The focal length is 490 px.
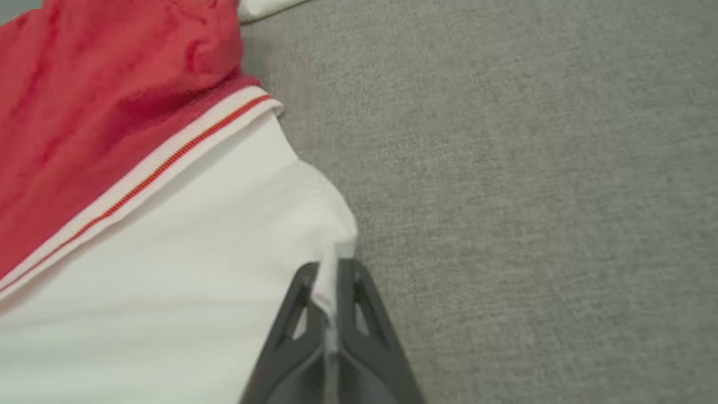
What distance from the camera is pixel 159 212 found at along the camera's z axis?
0.155m

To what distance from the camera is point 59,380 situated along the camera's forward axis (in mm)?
119

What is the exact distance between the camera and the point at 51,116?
0.621 feet

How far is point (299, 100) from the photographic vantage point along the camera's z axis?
19.0cm

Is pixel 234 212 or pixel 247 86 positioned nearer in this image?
pixel 234 212

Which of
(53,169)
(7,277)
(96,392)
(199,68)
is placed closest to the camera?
(96,392)

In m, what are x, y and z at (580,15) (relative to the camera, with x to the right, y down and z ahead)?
(0.086, -0.073, 0.204)

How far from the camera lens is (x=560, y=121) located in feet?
0.540

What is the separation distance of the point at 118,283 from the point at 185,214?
3.0cm

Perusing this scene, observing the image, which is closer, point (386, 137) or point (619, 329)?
point (619, 329)

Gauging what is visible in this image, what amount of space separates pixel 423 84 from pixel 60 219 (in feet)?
0.452

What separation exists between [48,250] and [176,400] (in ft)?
0.242

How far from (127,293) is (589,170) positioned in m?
0.139

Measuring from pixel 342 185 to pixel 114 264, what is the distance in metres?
0.075

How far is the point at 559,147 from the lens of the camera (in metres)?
0.157

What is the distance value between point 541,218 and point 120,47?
17.9 cm

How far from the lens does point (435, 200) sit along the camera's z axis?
149 mm

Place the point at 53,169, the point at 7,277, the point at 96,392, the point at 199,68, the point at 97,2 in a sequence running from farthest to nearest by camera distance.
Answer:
the point at 97,2 → the point at 199,68 → the point at 53,169 → the point at 7,277 → the point at 96,392

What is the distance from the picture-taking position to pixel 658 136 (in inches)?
6.12

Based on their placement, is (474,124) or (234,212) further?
(474,124)

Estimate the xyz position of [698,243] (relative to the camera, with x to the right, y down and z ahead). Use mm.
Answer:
(86, 11, 131)

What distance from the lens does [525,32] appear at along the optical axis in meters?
0.201

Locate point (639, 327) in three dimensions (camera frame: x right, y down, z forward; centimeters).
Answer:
(6.6, 3.0, 11.9)
